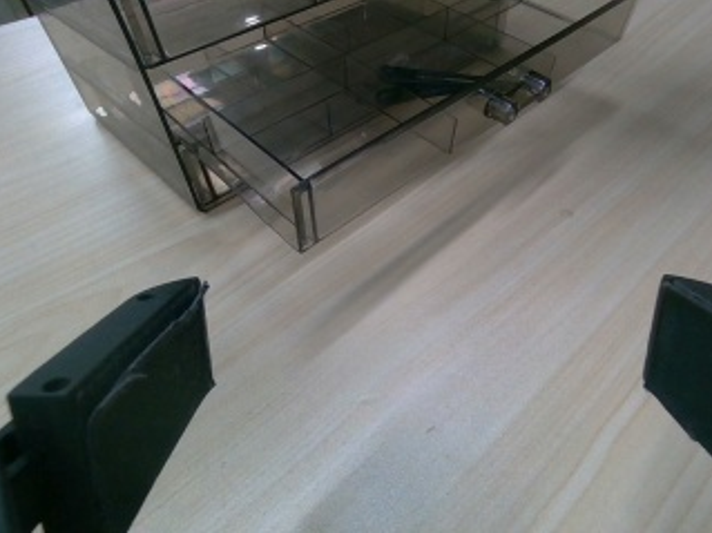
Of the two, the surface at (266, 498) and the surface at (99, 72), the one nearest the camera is the surface at (266, 498).
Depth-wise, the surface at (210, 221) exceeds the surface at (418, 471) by 79 millimetres.
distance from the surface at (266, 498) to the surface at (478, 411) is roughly 72 millimetres
